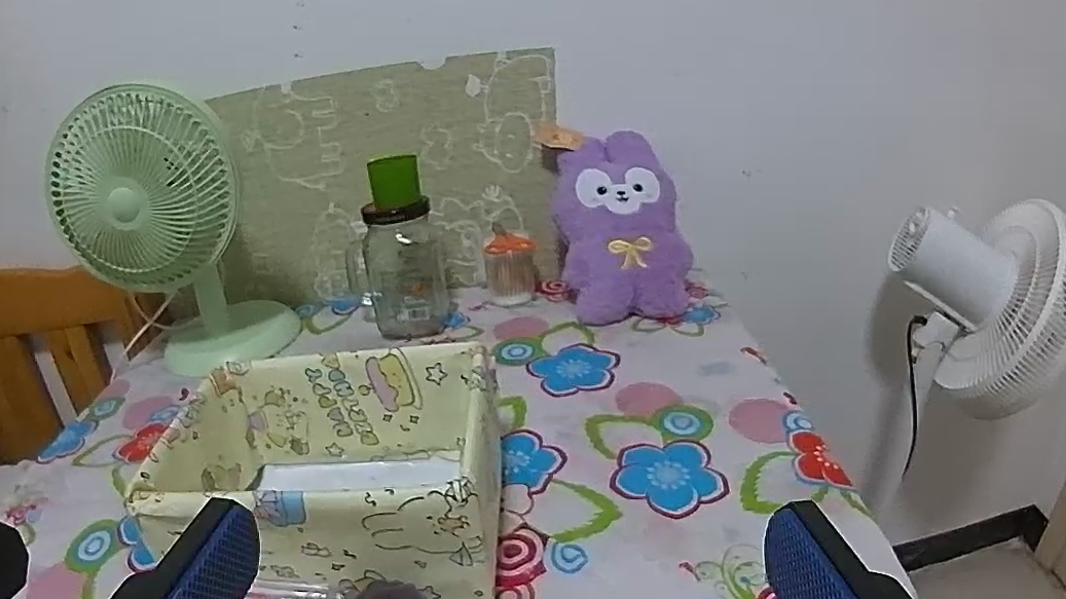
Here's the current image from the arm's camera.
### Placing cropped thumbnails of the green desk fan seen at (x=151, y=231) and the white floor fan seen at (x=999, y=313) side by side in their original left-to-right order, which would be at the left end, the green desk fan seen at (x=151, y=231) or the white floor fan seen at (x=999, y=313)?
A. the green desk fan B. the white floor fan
A. the green desk fan

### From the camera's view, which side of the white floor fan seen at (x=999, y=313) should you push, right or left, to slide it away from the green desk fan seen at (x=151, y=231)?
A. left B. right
A. left

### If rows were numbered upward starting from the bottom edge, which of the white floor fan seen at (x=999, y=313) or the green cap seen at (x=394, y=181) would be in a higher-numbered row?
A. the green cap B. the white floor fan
A. the green cap

